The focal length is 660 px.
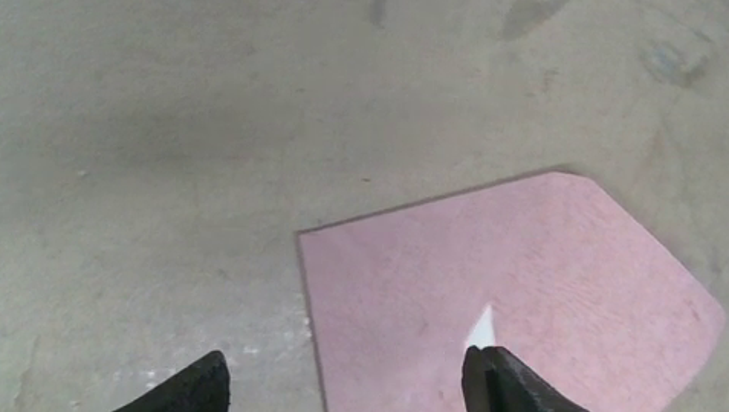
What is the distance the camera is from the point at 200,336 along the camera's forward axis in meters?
0.216

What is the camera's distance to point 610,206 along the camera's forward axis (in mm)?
269

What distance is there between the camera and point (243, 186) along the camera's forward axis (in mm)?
214

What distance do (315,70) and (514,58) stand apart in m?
0.081

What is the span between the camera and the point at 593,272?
27.9 centimetres

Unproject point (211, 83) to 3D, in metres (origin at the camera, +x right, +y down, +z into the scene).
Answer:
(-0.046, -0.037, 0.205)

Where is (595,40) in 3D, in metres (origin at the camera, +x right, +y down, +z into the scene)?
(0.094, -0.067, 0.268)

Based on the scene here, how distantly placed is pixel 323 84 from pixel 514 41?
0.080 meters

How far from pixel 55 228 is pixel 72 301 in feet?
0.074

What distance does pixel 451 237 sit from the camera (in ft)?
0.823

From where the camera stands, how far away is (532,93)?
25.9 centimetres

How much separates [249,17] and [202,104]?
30 mm

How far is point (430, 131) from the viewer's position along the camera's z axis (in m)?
0.241

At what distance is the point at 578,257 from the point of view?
27.7 centimetres

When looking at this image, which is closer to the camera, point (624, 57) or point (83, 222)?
point (83, 222)

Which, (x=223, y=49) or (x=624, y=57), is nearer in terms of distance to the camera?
(x=223, y=49)

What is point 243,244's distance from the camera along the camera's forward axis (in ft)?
0.713

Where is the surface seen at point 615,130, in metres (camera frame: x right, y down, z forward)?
(0.109, -0.033, 0.282)

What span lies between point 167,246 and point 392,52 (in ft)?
0.324

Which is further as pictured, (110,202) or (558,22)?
(558,22)

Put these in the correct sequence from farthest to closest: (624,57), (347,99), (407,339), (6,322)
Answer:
1. (624,57)
2. (407,339)
3. (347,99)
4. (6,322)

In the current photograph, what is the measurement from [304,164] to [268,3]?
51 mm

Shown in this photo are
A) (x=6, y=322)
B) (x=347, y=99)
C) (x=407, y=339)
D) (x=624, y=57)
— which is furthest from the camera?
(x=624, y=57)
